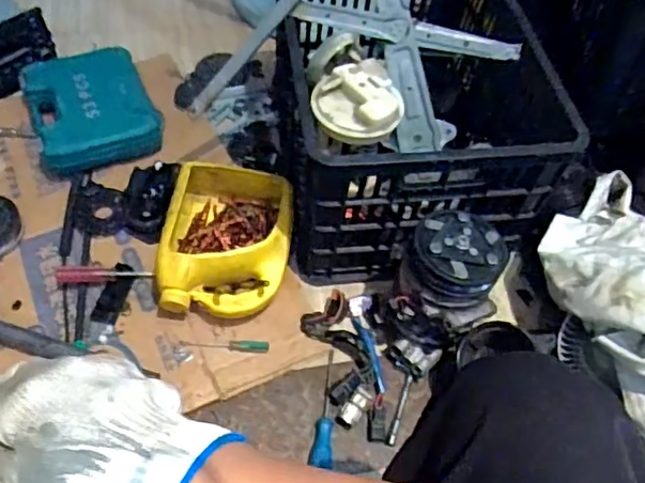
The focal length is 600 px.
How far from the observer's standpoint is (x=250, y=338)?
85.9 centimetres

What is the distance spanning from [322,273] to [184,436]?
0.608 meters

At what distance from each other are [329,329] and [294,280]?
9.0 centimetres

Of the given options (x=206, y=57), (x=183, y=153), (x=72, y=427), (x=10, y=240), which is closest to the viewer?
(x=72, y=427)

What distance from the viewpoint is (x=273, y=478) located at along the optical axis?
282 mm

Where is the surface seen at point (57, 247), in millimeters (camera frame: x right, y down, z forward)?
(-417, 9, 929)

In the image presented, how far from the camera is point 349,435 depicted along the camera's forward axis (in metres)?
0.792

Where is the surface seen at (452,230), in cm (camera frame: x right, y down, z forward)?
(15.9, -1.4, 74.7)

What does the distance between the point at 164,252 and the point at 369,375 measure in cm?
32.6

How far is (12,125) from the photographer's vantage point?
1069 mm

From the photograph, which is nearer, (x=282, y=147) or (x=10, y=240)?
(x=10, y=240)

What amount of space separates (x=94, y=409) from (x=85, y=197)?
751 millimetres

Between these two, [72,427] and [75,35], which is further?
[75,35]

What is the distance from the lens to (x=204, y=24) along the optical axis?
4.263ft

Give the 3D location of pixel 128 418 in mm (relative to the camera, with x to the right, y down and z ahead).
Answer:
(-94, 86, 288)

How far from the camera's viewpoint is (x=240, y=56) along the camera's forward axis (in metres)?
0.879

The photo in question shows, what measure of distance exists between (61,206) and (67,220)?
5.2cm

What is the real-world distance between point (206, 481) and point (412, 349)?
589 millimetres

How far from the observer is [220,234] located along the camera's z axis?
0.918 meters

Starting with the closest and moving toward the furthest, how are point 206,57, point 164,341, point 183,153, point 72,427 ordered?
point 72,427 → point 164,341 → point 183,153 → point 206,57

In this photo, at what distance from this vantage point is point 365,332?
0.883 meters

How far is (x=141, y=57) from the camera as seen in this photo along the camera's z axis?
1.220 metres

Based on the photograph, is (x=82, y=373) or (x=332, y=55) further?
(x=332, y=55)
